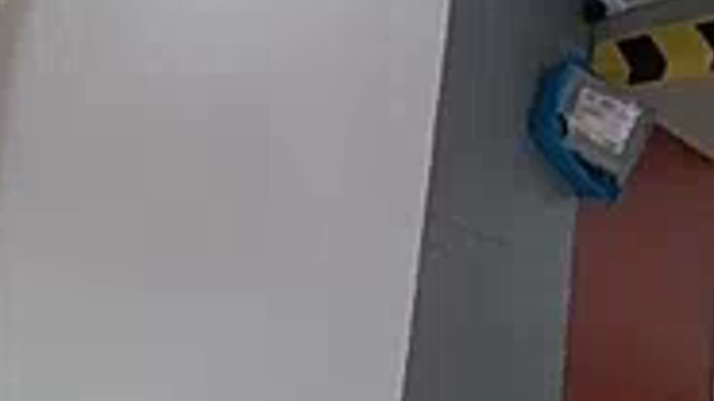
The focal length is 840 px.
- Check: the spot at pixel 677,21 nearer than 0.89m to camera?
- No
- Work out how far the spot at pixel 476,267 is from the spot at pixel 673,383. Use m.
- 0.95m
- Of the spot at pixel 476,267 and the spot at pixel 233,318, which lies nearer to the camera?
- The spot at pixel 233,318
